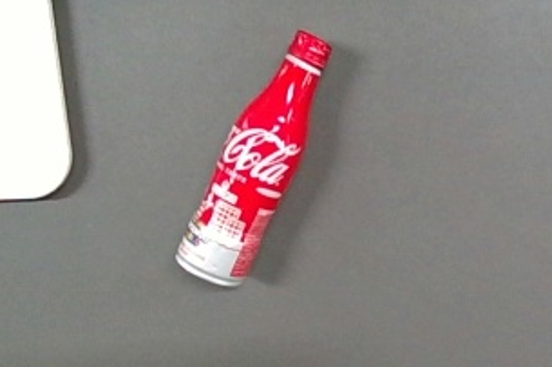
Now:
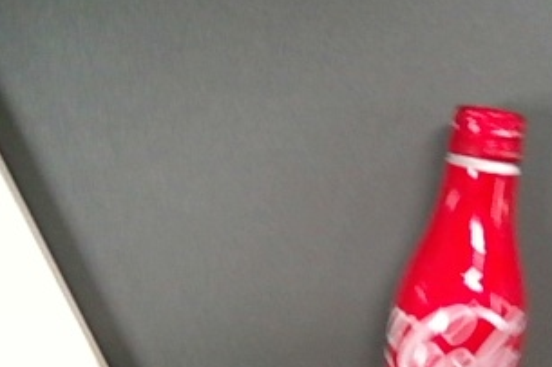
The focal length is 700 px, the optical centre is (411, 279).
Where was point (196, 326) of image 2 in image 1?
[125, 105]
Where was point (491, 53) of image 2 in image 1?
[332, 12]
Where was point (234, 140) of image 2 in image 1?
[181, 9]
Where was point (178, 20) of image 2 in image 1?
out of view
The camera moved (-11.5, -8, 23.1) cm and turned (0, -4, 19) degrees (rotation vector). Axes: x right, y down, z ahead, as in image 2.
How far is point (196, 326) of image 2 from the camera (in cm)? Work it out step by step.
Match in image 1: (125, 105)
Lens distortion: small
Without the rotation = (125, 105) rotated by (0, 4, -19) degrees = (140, 202)
Shift in y = 202 - 326 = -124 px
Pixels from centre = 202 - 279 = -77 px
Depth = (focal length · move down - pixels from centre · move ahead) / shift = (700 · (-8) - (-77) · 23.1) / (-124) = (-5600 - (-1778.7)) / (-124) = -3821.3 / (-124) = 30.8 cm
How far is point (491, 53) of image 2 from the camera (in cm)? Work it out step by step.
Match in image 1: (332, 12)
Lens distortion: small
Without the rotation = (332, 12) rotated by (0, 4, -19) degrees = (299, 46)
Shift in x = 299 - 491 = -192 px
Pixels from centre = 299 - 411 = -112 px
Depth = (focal length · move right - pixels from centre · move ahead) / shift = (700 · (-11.5) - (-112) · 23.1) / (-192) = (-8050 - (-2587.2)) / (-192) = -5462.8 / (-192) = 28.5 cm
